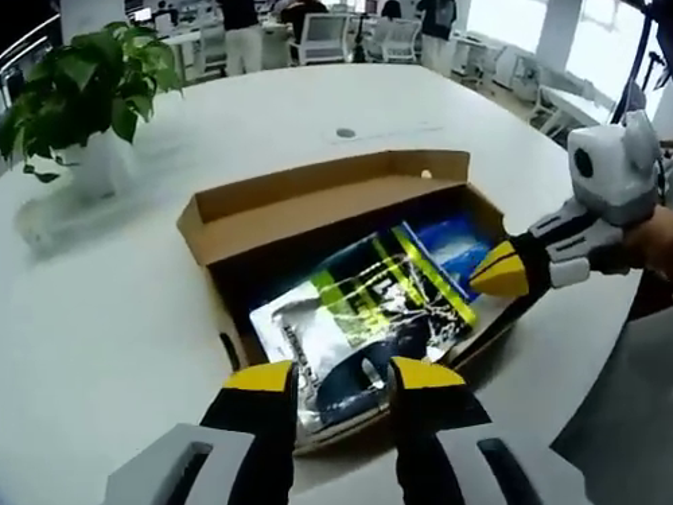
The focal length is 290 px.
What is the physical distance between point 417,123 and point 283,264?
1.739 feet

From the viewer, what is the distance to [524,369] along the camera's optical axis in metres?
0.246

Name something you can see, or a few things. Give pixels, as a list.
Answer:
- white table [66, 333]

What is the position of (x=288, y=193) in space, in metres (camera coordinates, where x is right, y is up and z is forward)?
(-0.064, 0.078, 0.372)

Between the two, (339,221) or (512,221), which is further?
(512,221)

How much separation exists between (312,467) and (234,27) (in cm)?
280.2

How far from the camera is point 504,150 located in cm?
56.7

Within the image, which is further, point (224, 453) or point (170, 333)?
point (170, 333)

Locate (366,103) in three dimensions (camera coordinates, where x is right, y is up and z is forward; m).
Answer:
(0.077, 0.385, 0.664)

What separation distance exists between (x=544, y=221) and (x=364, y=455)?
255 millimetres

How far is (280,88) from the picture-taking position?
718 millimetres

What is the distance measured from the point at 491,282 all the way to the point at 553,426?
0.206 m

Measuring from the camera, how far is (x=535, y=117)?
6.048ft

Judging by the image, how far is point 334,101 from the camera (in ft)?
2.152

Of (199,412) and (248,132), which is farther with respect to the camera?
(248,132)

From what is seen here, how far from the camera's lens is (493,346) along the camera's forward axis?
0.266 m

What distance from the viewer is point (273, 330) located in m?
0.235

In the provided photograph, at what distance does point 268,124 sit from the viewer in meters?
0.556
